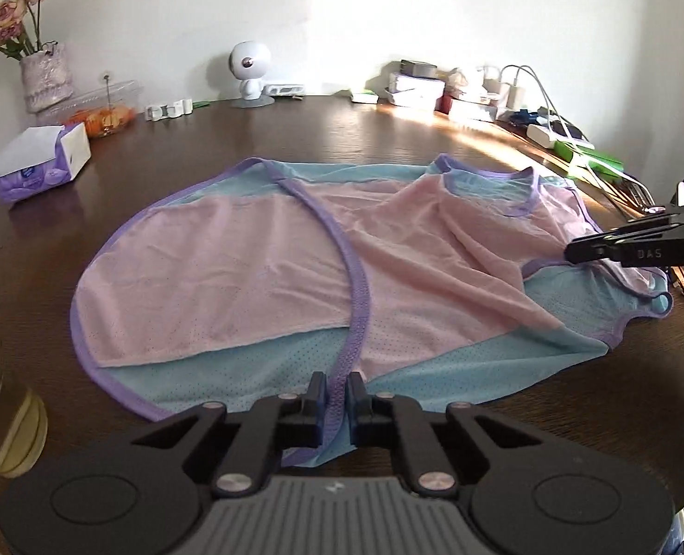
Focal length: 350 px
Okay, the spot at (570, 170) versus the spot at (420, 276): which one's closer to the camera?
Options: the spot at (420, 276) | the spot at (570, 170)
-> the spot at (420, 276)
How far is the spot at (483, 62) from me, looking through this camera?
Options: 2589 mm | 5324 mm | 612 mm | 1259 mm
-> 612 mm
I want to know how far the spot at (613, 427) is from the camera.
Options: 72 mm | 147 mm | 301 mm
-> 147 mm
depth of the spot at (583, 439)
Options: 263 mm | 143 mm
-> 143 mm
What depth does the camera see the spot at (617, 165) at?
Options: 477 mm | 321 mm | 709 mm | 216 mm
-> 477 mm
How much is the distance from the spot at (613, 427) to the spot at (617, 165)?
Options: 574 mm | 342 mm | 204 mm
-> 574 mm
